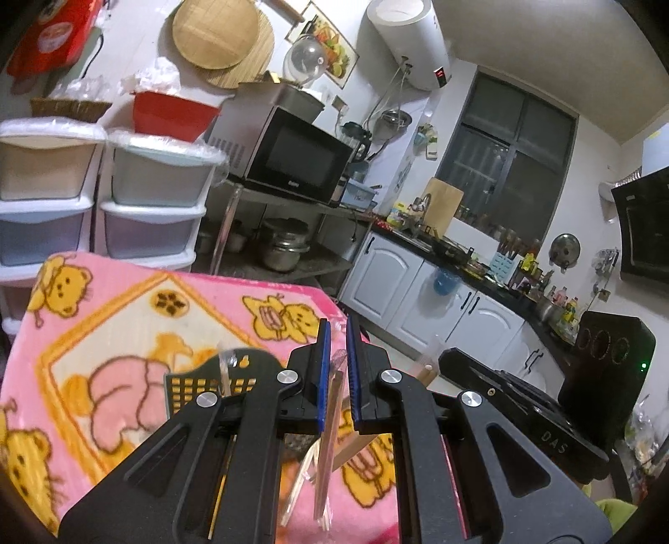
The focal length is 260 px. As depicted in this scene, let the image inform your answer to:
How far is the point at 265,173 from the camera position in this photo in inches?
30.95

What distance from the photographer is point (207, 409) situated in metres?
0.062

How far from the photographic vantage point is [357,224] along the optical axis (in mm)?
1835

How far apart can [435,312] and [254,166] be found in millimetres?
1431

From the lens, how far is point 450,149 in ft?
6.861

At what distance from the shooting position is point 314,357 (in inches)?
3.65

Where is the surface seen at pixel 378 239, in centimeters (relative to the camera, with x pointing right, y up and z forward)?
(31.0, 19.2, 176.8)

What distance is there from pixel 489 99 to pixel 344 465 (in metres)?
2.926

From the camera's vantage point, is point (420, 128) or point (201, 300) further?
point (420, 128)

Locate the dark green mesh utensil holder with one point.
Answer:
[209,379]

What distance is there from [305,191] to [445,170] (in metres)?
1.781

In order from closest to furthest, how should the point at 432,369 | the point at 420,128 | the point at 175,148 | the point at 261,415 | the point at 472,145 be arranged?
1. the point at 261,415
2. the point at 432,369
3. the point at 175,148
4. the point at 420,128
5. the point at 472,145

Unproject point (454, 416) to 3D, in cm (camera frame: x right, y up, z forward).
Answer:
(3.8, -4.6, 6.4)

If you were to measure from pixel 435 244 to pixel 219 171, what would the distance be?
1.372 m

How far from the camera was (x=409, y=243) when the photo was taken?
1.671 metres

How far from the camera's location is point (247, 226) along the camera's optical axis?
1277 millimetres

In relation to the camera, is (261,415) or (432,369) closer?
(261,415)

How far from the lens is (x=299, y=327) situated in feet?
1.995
